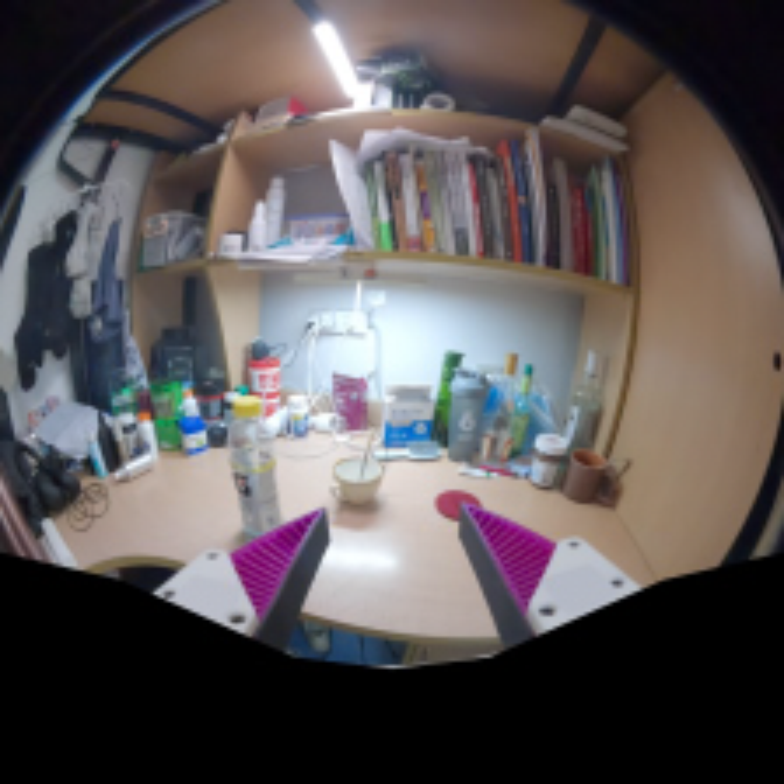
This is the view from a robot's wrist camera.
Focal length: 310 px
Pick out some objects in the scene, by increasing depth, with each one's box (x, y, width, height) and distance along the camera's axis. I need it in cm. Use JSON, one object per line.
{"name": "clear plastic bottle", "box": [228, 396, 56, 143], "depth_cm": 37.8}
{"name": "book", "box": [553, 158, 21, 112], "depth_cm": 45.5}
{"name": "book", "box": [511, 140, 25, 122], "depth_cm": 49.1}
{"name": "white ceramic mug", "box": [329, 458, 56, 46], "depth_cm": 51.7}
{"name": "brown clay mug", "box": [564, 448, 48, 56], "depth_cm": 54.2}
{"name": "book", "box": [444, 150, 25, 106], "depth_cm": 54.4}
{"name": "book", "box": [385, 150, 21, 102], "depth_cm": 54.9}
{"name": "red round coaster", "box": [434, 490, 49, 32], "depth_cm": 57.6}
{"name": "book", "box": [399, 154, 25, 98], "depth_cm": 57.8}
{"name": "gray shaker bottle", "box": [448, 368, 42, 94], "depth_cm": 68.5}
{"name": "red white canister", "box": [248, 357, 32, 39], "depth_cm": 84.6}
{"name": "purple snack bag", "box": [332, 374, 36, 56], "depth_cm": 85.4}

